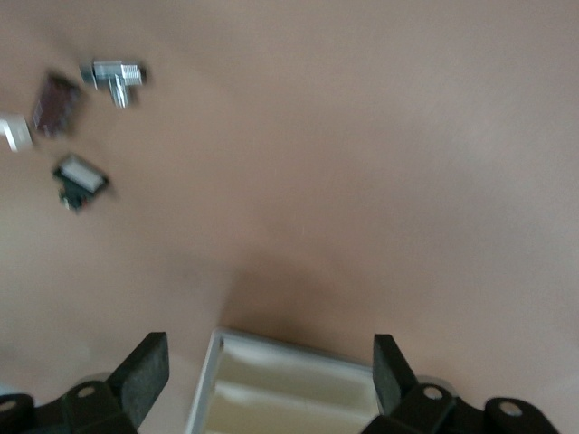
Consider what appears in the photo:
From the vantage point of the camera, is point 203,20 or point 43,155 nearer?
point 203,20

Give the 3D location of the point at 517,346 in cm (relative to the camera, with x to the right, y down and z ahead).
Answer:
(34.4, 19.3, 53.1)

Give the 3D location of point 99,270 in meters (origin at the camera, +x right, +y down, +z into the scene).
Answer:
(-0.275, 0.071, 0.495)

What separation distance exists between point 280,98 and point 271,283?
9.88 inches

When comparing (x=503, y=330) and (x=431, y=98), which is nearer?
(x=431, y=98)

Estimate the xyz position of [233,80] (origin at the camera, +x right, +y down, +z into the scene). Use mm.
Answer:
(-59, -141, 350)

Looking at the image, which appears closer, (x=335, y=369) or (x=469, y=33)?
(x=469, y=33)

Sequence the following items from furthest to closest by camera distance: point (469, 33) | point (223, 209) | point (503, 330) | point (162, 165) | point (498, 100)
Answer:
1. point (503, 330)
2. point (223, 209)
3. point (162, 165)
4. point (498, 100)
5. point (469, 33)

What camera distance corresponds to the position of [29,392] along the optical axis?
0.669m

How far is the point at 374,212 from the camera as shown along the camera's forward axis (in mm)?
421

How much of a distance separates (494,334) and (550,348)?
9.4 centimetres

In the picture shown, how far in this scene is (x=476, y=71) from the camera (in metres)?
0.334

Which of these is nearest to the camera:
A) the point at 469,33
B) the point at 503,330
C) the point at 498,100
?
the point at 469,33

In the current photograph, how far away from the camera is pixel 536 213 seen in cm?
41.1

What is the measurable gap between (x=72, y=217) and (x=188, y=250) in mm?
153

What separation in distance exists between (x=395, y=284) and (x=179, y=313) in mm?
322

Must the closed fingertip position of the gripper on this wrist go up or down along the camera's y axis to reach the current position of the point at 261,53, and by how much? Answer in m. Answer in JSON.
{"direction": "up", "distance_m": 0.223}

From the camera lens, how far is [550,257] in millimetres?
442

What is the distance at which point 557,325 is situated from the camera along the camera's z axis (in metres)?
0.504

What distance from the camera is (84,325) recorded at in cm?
55.9

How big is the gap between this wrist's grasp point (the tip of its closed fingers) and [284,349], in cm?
40.7

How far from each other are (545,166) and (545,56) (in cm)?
11.7

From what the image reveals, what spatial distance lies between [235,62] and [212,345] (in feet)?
1.249

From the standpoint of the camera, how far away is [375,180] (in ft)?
1.310

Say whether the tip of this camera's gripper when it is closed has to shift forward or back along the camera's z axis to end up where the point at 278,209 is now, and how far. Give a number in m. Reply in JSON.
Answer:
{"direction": "forward", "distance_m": 0.262}

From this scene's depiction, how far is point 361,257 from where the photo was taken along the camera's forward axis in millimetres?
457

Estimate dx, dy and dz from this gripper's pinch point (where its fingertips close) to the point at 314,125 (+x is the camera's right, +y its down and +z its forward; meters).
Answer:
(0.034, -0.163, 0.206)
